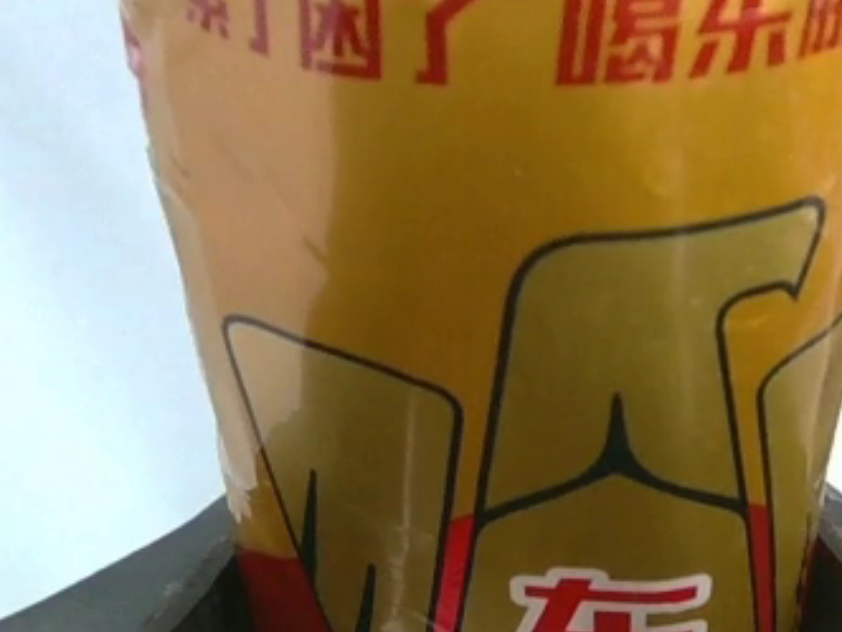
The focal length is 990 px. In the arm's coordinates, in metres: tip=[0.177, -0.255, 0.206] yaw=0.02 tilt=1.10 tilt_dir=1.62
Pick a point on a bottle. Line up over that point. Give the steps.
Bottle: pixel (531, 36)
Going straight down, the gripper lands at: (541, 472)
Error right in the image: about 0.007 m
Error up in the image: about 0.015 m
Image right, in the arm's axes = (cos(yaw), sin(yaw)) = (cos(0.02), sin(0.02)) = (1.000, 0.020)
Image up, in the arm's axes = (-sin(yaw), cos(yaw)) = (-0.020, 1.000)
Move = error right * image right + error up * image up = 0.007 * (1.000, 0.020) + 0.015 * (-0.020, 1.000) = (0.007, 0.015) m
Target = tip + move = (0.177, -0.255) + (0.007, 0.015) = (0.184, -0.240) m
Distance to move = sqrt(0.007^2 + 0.015^2) = 0.017 m
Lined up already (within 0.02 m)? 0.017 < 0.02, so yes
